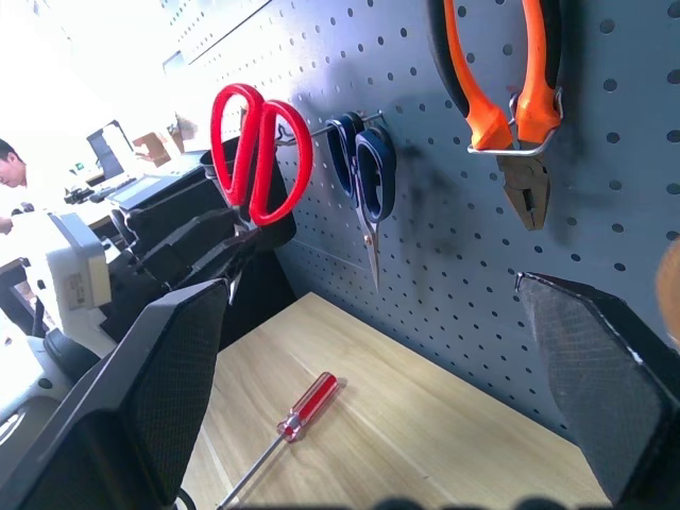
If I'm looking through this camera, how far away is pixel (596, 29)? Give it in metres. 0.175 meters
Determine the distance from pixel (669, 405) to the blue scissors at (363, 160). Give it in metres. 0.262 meters
How far back from the lens is the blue scissors at (363, 160)? Give it in metres. 0.303 meters
